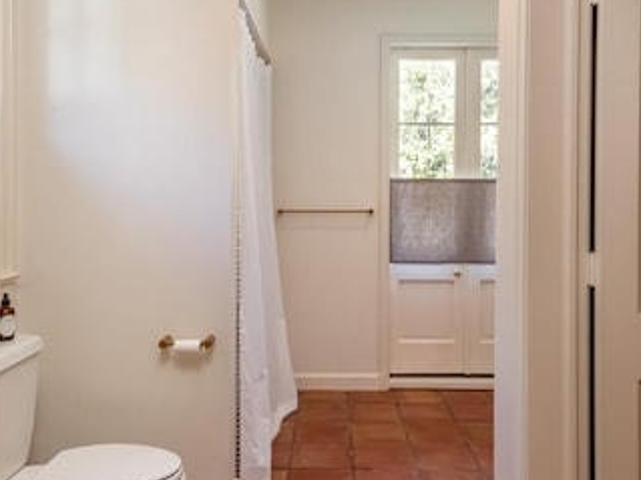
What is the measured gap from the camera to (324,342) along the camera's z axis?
3.86 meters

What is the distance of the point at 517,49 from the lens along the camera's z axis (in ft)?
5.23

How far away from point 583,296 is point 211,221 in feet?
4.38

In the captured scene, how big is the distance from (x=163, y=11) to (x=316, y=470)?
6.73 feet

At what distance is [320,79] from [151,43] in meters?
1.67

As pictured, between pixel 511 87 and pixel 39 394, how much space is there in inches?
78.1

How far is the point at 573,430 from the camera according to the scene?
1.55 m

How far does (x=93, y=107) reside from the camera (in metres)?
2.28

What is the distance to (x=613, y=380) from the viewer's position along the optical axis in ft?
5.01

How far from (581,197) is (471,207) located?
2.35 metres

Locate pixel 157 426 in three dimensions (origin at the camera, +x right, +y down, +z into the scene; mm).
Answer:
(-607, 695, 2336)

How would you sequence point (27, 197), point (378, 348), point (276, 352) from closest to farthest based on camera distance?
point (27, 197)
point (276, 352)
point (378, 348)

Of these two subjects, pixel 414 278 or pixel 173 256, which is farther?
pixel 414 278

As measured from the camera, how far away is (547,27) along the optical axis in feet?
4.97

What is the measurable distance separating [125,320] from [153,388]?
0.91ft

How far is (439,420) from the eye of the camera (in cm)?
341

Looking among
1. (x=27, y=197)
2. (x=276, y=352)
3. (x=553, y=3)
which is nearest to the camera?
(x=553, y=3)

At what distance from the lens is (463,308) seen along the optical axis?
3.91 m

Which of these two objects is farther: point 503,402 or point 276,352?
point 276,352

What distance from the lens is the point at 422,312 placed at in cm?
391

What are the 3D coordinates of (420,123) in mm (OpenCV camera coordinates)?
(648, -754, 3888)

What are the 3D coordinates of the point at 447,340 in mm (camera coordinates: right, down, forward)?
(808, 631, 3918)

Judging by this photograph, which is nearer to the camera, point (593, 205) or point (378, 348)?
point (593, 205)
